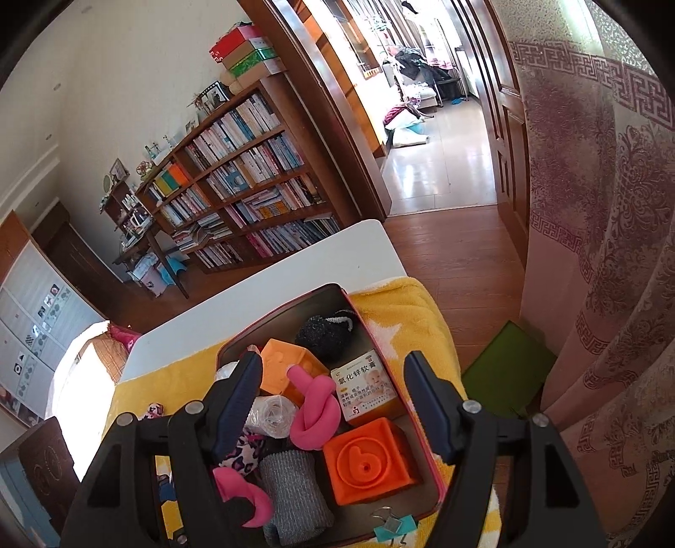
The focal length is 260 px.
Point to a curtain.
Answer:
[611,295]

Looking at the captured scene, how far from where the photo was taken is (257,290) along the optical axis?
466 mm

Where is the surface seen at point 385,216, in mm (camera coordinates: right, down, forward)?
(346, -463, 1613)

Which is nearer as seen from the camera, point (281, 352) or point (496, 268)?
point (281, 352)

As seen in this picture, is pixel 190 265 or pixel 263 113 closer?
pixel 263 113

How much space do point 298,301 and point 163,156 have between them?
1.997 m

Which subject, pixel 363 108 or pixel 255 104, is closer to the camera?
pixel 255 104

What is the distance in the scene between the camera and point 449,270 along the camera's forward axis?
115.5 centimetres

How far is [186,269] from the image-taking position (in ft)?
8.893

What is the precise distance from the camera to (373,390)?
0.186 m

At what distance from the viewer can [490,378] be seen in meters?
0.669

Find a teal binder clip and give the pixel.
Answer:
(392, 527)

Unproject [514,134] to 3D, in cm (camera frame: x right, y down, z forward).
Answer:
(64.0, -53.7, 61.7)

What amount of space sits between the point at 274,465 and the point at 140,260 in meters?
3.292

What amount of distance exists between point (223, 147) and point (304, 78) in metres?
0.609

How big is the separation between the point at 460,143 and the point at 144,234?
3051 mm

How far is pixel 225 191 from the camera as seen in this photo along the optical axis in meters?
1.508

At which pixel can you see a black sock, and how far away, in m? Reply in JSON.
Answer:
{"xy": [325, 335], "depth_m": 0.254}

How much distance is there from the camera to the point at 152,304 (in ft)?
8.692

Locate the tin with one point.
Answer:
(430,459)

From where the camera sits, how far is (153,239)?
1.874 metres
